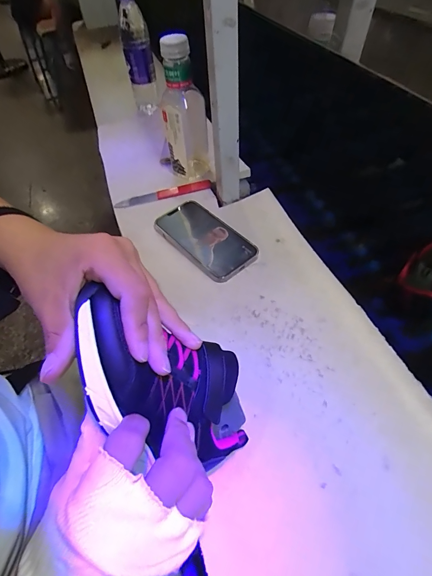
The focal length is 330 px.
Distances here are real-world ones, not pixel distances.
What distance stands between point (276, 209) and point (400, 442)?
14.04 inches

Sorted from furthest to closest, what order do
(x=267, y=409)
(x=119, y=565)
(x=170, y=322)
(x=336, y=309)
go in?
(x=336, y=309) → (x=267, y=409) → (x=170, y=322) → (x=119, y=565)

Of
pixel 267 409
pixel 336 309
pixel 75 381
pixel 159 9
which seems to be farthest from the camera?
pixel 159 9

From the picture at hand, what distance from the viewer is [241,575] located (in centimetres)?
26.0

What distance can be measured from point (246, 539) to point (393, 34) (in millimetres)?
1361

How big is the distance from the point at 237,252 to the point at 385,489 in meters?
0.31

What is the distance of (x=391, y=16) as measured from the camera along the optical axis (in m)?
0.99

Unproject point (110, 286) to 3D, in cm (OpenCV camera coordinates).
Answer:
(-7.3, -0.1, 22.5)

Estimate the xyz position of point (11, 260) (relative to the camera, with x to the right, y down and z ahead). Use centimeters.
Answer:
(-16.6, -2.2, 26.5)

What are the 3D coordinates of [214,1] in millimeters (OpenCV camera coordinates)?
(-2, -301, 344)

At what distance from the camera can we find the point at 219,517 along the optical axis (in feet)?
0.93

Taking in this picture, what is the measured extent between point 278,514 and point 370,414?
0.13m

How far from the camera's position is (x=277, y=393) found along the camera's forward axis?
1.137ft

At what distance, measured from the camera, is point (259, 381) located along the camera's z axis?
35.5cm

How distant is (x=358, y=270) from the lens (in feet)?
1.76

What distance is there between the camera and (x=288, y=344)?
0.38 metres

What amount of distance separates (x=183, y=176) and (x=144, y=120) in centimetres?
30.9

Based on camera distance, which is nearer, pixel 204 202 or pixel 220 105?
pixel 220 105

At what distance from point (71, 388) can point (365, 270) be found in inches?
18.79

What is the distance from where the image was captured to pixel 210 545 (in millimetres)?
273

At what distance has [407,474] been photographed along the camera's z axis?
0.30m

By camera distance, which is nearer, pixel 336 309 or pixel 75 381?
pixel 336 309

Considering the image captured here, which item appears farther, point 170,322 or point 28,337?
point 28,337
